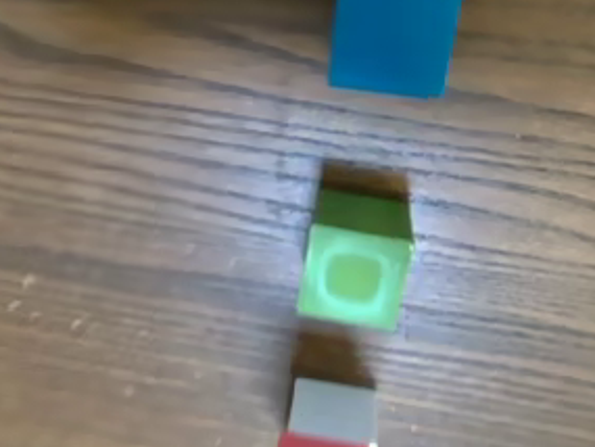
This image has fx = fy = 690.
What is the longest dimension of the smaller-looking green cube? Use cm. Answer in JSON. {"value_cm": 3.5}
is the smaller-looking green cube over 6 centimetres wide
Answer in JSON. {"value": false}
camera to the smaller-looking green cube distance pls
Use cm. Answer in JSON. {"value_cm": 16.6}
